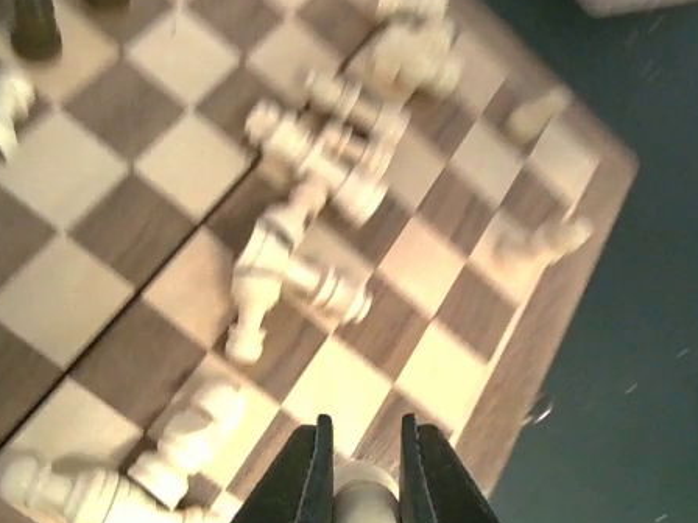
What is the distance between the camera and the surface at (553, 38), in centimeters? About 34.4 centimeters.
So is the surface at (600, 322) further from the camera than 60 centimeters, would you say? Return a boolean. False
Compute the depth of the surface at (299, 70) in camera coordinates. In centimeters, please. About 23.7 centimeters.
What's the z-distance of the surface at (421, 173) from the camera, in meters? About 0.250 meters.
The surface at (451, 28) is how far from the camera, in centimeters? About 27.7 centimeters.
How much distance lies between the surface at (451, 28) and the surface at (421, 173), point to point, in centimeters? About 7.8 centimeters.
